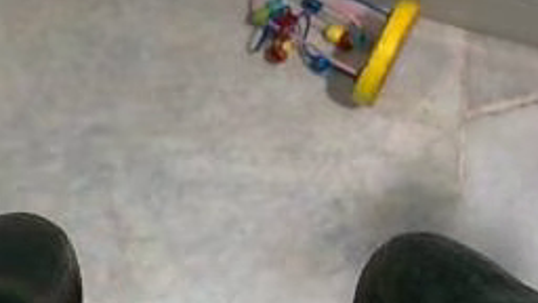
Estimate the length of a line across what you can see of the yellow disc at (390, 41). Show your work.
Real span ≈ 8.3 cm
Opposite edges: (358, 104), (411, 1)
Apparent span = √((411 − 358)² + (104 − 1)²) = 116 px
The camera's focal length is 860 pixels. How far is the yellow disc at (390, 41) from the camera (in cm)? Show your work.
Distance = focal length × real span ÷ apparent span = 860 × 8.3 ÷ 116 = 61.5 cm
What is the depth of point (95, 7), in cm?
68.9
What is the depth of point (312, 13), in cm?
69.2
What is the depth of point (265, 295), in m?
0.665
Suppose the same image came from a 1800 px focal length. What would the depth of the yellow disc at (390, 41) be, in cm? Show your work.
Distance = focal length × real span ÷ apparent span = 1800 × 8.3 ÷ 116 = 128.8 cm
